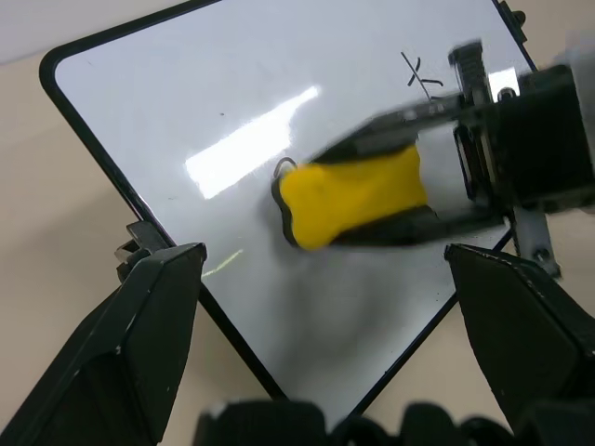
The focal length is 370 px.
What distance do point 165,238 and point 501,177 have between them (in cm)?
12.4

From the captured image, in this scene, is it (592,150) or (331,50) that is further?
(331,50)

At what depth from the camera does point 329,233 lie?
139 millimetres

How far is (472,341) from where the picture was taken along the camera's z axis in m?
0.09

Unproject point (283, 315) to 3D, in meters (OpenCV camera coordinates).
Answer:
(-0.006, 0.035, 0.143)

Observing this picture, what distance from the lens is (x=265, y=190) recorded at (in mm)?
147

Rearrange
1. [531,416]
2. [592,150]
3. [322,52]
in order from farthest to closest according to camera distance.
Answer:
[322,52], [592,150], [531,416]

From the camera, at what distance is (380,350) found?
6.36 inches

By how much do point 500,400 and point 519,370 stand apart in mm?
12

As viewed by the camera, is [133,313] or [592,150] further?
[592,150]

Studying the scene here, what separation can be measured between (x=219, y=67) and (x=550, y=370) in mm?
144

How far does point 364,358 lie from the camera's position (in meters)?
0.16

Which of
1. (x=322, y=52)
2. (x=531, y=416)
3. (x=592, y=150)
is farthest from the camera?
(x=322, y=52)

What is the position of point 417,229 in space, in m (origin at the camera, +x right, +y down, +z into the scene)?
(0.046, 0.002, 0.142)

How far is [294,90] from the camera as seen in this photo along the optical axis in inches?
6.31

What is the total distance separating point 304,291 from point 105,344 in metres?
0.10

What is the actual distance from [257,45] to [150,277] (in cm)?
12.1

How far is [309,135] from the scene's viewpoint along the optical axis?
160mm

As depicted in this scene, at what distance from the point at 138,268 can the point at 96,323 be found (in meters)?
0.02

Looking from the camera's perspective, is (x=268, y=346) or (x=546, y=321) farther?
(x=268, y=346)

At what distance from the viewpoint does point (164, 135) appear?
0.434 ft

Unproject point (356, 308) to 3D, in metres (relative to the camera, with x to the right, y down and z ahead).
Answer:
(0.025, 0.036, 0.158)

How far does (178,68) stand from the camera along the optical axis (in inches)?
5.43
